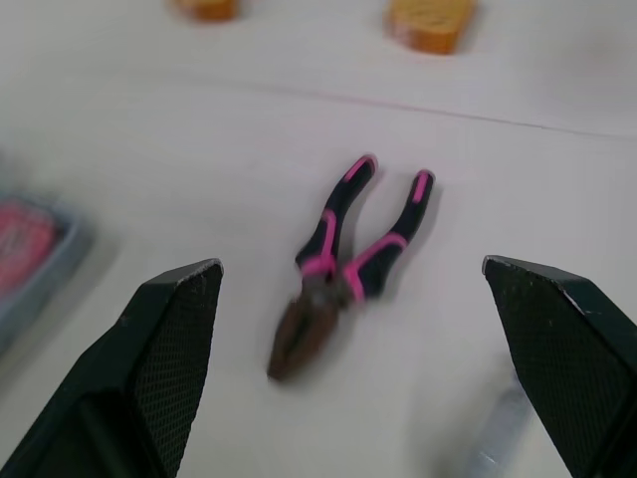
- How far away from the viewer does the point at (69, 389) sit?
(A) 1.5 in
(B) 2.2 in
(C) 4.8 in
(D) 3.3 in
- B
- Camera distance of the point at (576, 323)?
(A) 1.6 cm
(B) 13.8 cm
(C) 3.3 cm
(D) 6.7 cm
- D
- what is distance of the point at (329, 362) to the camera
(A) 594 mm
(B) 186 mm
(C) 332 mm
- B
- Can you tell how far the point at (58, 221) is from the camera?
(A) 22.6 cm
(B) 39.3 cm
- A
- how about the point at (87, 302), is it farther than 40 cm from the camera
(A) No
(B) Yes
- A
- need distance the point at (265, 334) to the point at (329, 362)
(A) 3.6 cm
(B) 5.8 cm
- A
